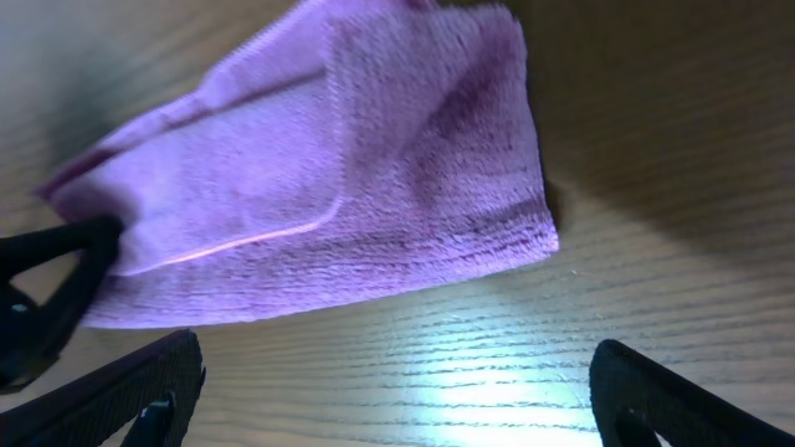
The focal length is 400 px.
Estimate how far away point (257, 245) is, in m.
0.20
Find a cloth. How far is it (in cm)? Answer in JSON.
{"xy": [327, 185], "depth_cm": 18.1}
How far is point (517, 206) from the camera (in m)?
0.15
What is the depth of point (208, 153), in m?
0.20
